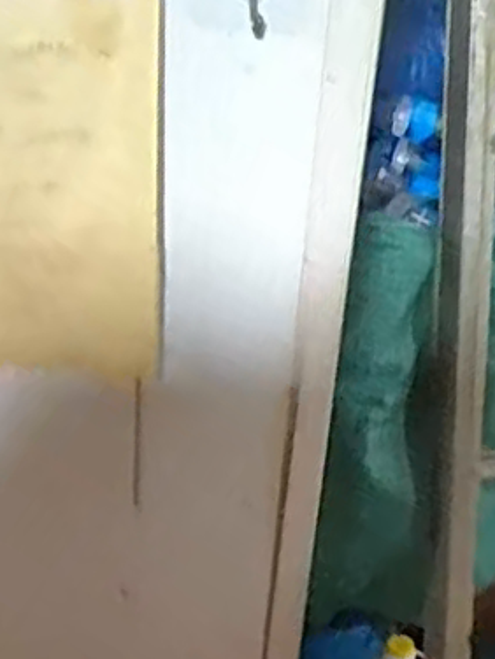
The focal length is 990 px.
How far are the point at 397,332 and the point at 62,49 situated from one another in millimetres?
825

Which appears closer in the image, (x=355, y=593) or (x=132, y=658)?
(x=132, y=658)

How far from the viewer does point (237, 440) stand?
0.650 m

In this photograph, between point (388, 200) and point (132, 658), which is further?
point (388, 200)

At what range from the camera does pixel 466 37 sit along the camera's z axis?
117.2cm

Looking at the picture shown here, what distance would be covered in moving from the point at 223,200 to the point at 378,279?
0.697 m

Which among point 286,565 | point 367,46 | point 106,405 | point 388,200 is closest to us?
point 367,46

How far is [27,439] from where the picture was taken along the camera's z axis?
2.112ft

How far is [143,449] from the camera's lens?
2.121 ft

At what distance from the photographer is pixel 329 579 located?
52.28 inches

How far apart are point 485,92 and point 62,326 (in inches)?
30.57

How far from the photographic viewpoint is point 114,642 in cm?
72.6

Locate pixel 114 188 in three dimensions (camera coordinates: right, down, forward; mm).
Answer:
(-76, -81, 570)

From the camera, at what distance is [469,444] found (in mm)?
1336

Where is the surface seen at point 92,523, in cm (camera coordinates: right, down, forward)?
(-10.6, 13.3, 67.5)

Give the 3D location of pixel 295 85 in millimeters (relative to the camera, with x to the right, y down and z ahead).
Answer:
(27, -138, 559)

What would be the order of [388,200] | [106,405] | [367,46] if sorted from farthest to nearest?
1. [388,200]
2. [106,405]
3. [367,46]

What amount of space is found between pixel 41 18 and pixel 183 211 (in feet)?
0.434

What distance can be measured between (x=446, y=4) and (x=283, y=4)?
72.6cm

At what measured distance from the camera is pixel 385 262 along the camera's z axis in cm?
125.4

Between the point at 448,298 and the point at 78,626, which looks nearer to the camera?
the point at 78,626

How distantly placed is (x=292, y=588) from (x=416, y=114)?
78.8cm

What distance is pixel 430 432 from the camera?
1374mm
